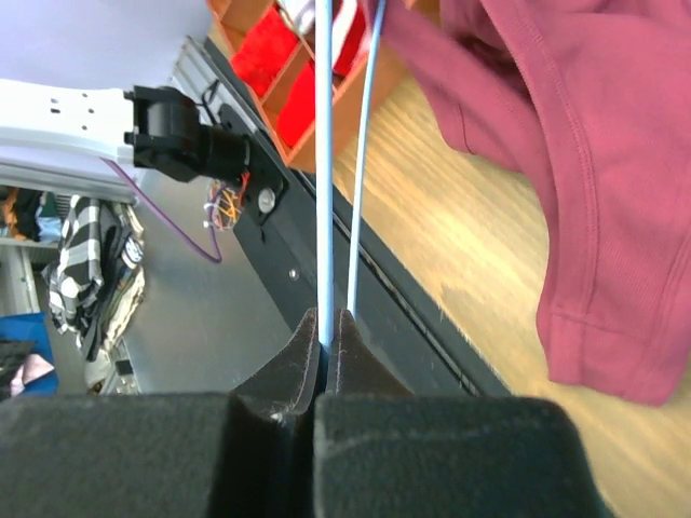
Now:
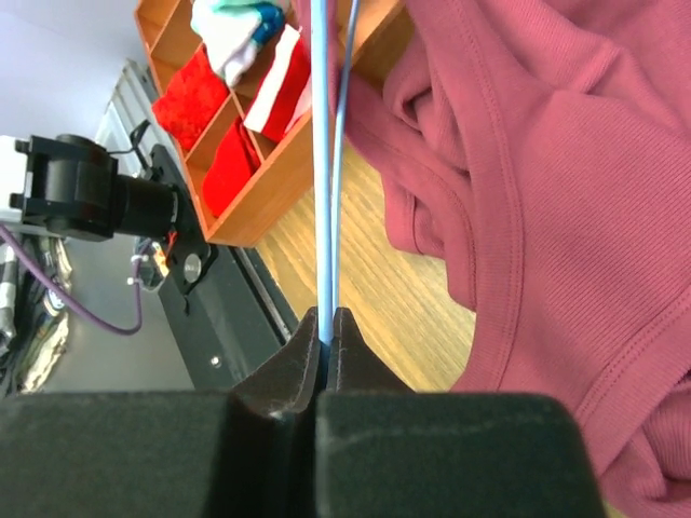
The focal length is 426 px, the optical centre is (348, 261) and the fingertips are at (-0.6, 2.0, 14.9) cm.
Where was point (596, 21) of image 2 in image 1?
out of view
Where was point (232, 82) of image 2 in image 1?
[305, 30]
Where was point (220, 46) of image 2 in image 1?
out of view
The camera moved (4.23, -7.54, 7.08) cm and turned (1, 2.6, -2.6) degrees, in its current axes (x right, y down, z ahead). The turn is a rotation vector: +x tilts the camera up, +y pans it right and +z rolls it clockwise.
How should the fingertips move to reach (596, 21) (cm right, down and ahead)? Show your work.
In image 1: out of view, so can't triangulate
Depth ≈ 19.9 cm
Right of the camera ≈ 11.8 cm
Down from the camera ≈ -11.4 cm
From the fingertips = (right, down, depth) − fingertips = (11.8, -11.4, 19.9) − (-0.6, 2.0, 14.9) = (12.4, -13.4, 5.0) cm
Would closing now pinch that exact spot? no
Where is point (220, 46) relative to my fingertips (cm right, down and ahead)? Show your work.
In image 1: out of view, so can't triangulate
Depth ≈ 30.8 cm
Right of the camera ≈ -9.4 cm
Down from the camera ≈ -15.7 cm
From the fingertips = (right, down, depth) − fingertips = (-9.4, -15.7, 30.8) − (-0.6, 2.0, 14.9) = (-8.8, -17.7, 15.9) cm
Would closing now pinch that exact spot? no
